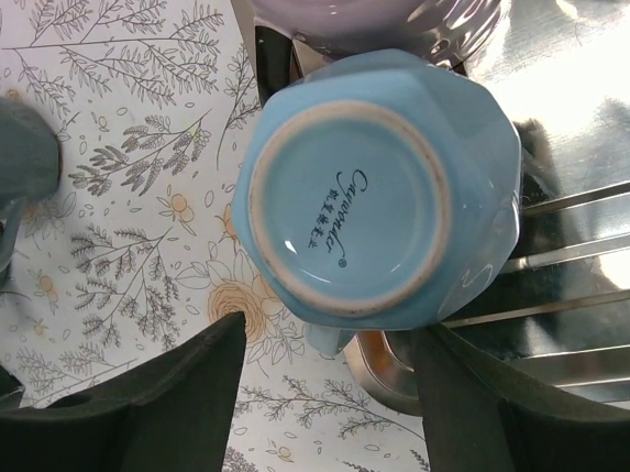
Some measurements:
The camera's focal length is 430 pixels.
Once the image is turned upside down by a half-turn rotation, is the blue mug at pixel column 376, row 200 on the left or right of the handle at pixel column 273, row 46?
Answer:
Left.
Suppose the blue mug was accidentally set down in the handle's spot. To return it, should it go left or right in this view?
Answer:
Right.
